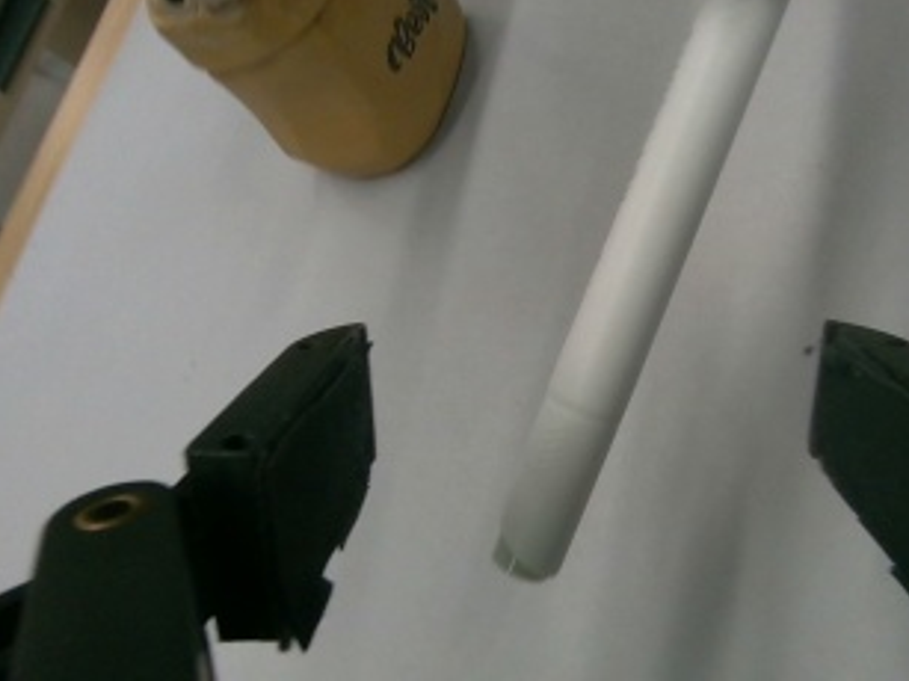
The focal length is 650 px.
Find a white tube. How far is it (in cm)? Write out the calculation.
Location: (741, 7)
Edge pixels: (602, 260), (673, 289)
Apparent size = √((673 - 602)² + (289 - 260)²) = 77 px
True size ≈ 1.2 cm
Depth = focal length × true size / apparent size = 650 × 1.2 / 77 = 10.1 cm
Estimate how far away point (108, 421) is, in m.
0.261
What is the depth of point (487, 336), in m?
0.192
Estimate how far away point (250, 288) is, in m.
0.248
